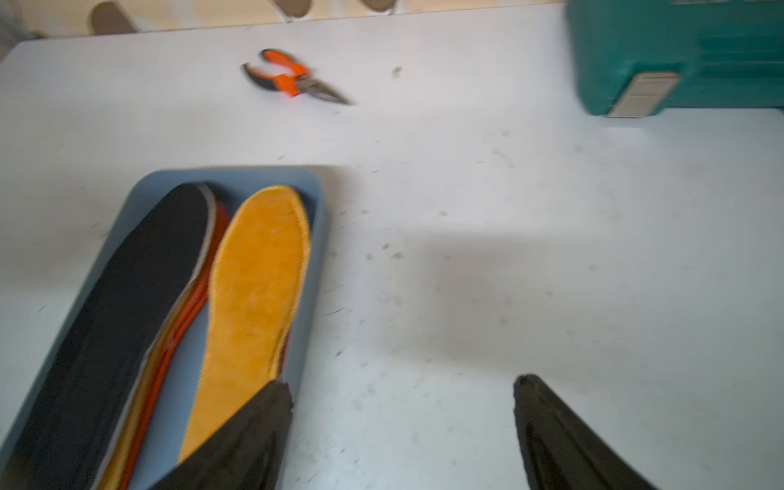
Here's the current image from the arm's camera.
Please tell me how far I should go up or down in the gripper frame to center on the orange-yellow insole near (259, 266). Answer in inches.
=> down: 1 in
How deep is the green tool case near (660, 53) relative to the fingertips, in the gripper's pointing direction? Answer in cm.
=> about 21 cm
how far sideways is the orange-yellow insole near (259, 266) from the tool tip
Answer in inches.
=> left: 4 in
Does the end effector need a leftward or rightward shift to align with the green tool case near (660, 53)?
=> right
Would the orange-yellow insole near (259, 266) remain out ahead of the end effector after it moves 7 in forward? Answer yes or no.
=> no
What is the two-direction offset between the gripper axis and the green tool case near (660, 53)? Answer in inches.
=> right: 9 in; up: 5 in
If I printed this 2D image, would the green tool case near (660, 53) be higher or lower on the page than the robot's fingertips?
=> higher
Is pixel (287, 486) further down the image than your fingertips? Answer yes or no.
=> yes
